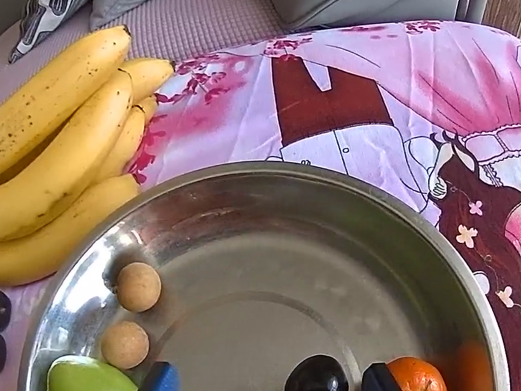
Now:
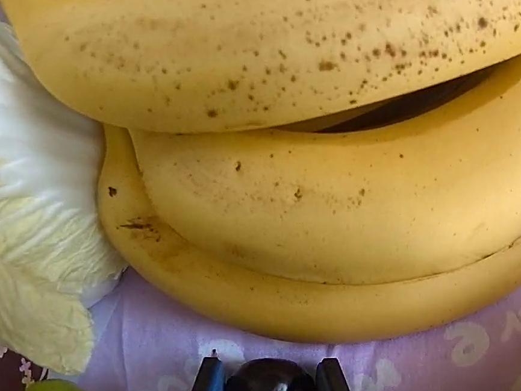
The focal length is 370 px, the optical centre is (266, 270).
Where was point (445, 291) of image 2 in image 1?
[48, 242]
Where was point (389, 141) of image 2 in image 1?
[5, 183]
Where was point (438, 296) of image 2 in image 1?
[46, 245]
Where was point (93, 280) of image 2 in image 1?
out of view
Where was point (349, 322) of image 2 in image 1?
[16, 264]
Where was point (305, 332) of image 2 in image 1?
[4, 274]
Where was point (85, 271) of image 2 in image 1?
out of view
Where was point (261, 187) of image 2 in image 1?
out of view
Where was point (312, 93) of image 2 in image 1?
out of view
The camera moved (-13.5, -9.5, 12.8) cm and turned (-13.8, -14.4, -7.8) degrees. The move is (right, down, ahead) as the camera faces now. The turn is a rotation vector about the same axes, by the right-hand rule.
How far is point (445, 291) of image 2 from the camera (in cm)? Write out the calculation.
Match in image 1: (48, 242)
Lens distortion: too large to triangulate
Depth ≈ 10.3 cm
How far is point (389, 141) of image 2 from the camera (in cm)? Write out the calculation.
Match in image 1: (5, 183)
Lens distortion: too large to triangulate
Depth ≈ 7.8 cm
